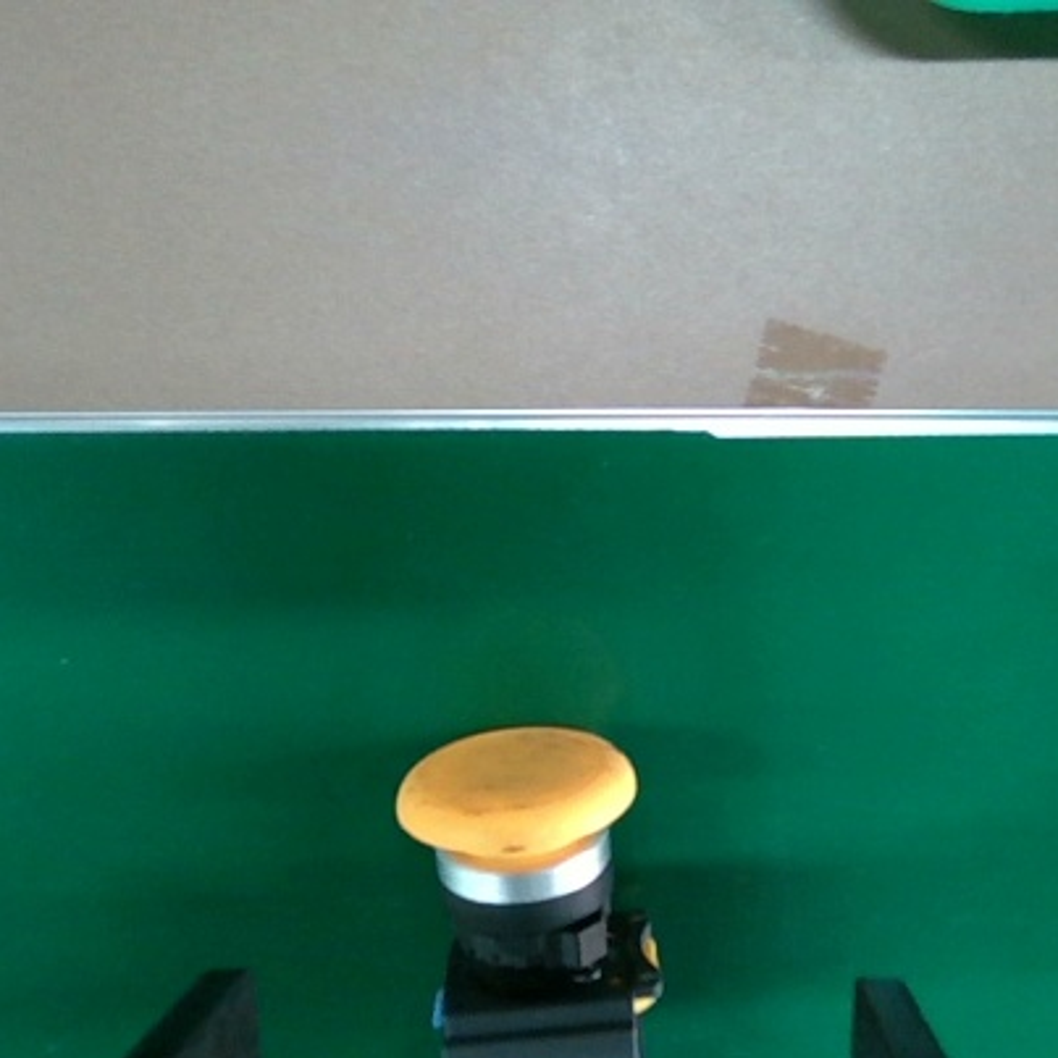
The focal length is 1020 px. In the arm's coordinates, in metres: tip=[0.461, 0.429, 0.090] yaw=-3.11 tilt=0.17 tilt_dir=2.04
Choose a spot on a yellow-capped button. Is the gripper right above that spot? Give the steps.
Yellow-capped button: at (521, 907)
Going straight down, the gripper lands at: (564, 1004)
Offset right in the picture ~ -0.006 m
Offset up in the picture ~ 0.022 m
Picture right, in the arm's axes = (cos(yaw), sin(yaw)) = (cos(-3.11), sin(-3.11)) = (-1.000, -0.032)
Picture up, in the arm's axes = (-sin(yaw), cos(yaw)) = (0.032, -1.000)
Move = offset right * picture right + offset up * picture up = -0.006 * (-1.000, -0.032) + 0.022 * (0.032, -1.000) = (0.007, -0.022) m
New position = tip + move = (0.461, 0.429) + (0.007, -0.022) = (0.468, 0.407) m
Length of the move = sqrt(0.007**2 + (-0.022)**2) = 0.023 m
Lined up (within 0.02 m)? 0.023 >= 0.02, so no
